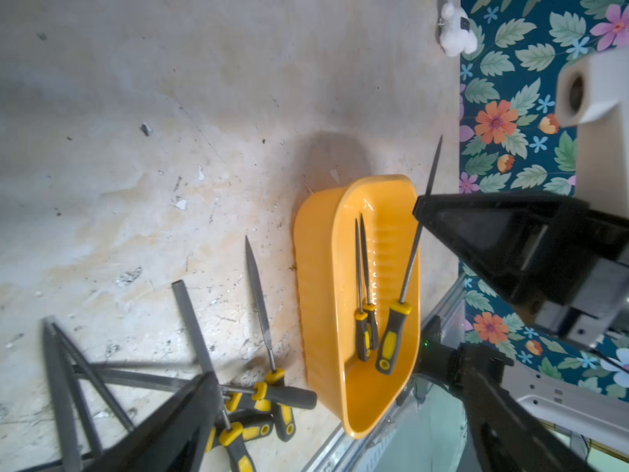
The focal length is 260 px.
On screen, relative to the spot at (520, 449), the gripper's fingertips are higher.
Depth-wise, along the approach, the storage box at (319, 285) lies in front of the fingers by 12.7 cm.
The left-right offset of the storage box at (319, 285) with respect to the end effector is 2.3 cm left.
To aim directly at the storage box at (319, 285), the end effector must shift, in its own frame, down.
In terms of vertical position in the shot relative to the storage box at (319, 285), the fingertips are further down.
